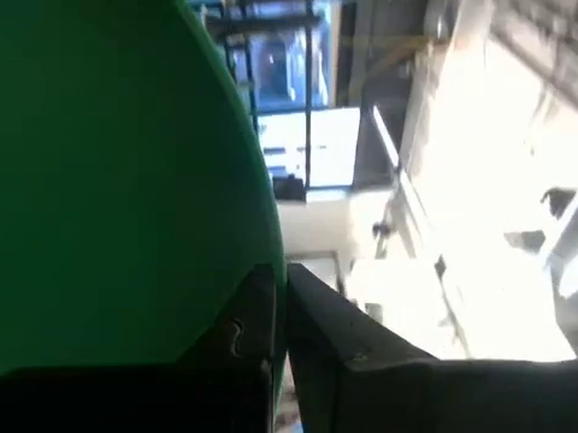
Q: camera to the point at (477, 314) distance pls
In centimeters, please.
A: 273.3 centimeters.
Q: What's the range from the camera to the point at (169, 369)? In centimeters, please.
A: 3.5 centimeters.
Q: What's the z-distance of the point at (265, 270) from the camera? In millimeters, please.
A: 100 millimeters.
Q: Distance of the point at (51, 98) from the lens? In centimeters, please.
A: 10.5 centimeters.
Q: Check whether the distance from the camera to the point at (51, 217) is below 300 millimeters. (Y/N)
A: Y.
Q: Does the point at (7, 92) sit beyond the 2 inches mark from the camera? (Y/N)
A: Y.
